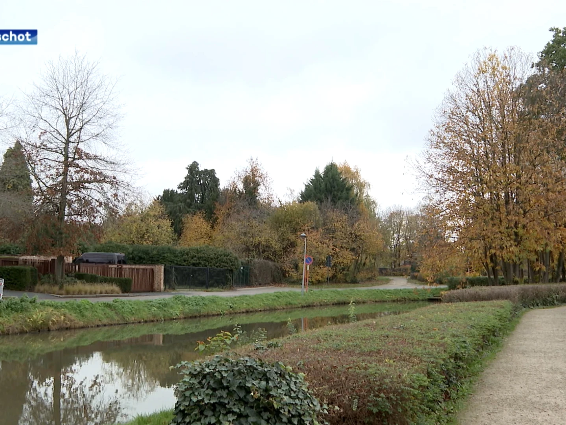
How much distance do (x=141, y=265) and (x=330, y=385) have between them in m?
27.4

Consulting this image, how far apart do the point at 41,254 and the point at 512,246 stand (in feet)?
75.8

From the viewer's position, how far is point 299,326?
21966mm

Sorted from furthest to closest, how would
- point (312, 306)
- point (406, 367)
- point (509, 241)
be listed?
point (312, 306), point (509, 241), point (406, 367)

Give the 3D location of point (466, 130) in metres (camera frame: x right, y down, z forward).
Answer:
(9.06, -4.08, 28.13)

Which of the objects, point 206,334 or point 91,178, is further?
point 91,178

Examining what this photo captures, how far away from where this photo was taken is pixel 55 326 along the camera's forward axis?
722 inches

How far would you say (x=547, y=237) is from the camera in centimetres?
2664

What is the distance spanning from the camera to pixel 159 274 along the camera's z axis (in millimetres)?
32334

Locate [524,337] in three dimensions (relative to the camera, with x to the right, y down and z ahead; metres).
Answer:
(6.21, 3.20, 14.68)

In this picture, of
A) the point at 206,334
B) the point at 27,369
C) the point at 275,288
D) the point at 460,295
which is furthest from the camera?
the point at 275,288

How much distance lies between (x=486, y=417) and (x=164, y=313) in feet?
59.0

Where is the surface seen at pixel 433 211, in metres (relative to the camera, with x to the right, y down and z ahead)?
(7.48, -0.07, 28.26)

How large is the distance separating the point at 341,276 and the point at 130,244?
18.9m

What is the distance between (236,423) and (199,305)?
2135 cm

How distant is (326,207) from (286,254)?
234 inches

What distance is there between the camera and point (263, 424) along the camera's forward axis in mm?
4326

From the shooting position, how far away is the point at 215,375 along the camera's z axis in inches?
180

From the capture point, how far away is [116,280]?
1144 inches

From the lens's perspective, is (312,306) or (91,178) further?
(312,306)

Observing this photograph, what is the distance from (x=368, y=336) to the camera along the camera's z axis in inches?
383

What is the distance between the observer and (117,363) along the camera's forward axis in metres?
13.1
